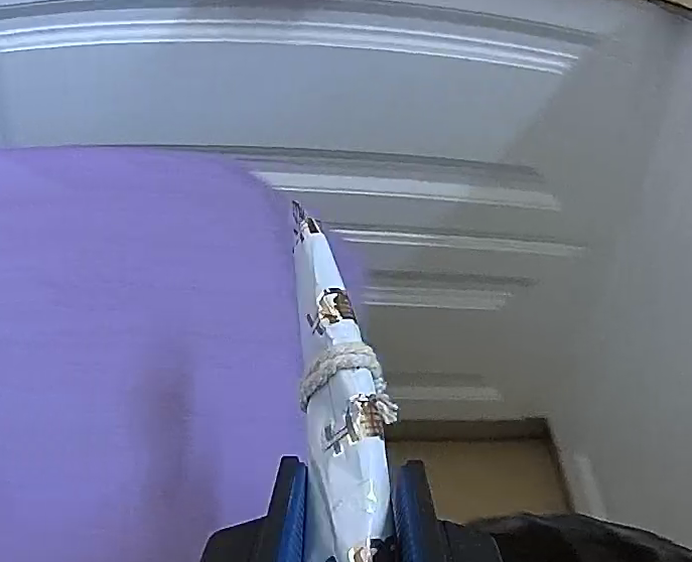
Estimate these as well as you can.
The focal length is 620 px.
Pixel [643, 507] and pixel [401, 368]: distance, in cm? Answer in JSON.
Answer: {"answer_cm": 37.6}
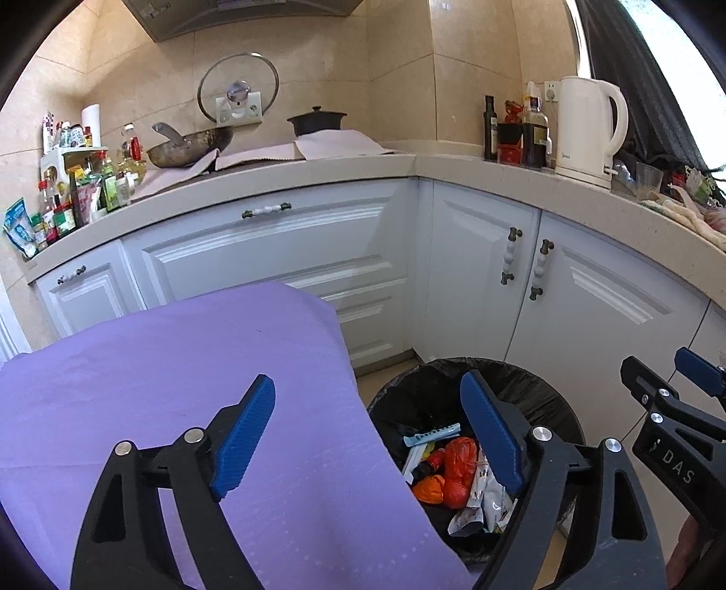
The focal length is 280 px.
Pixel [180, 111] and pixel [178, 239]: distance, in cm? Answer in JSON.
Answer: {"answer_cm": 72.1}
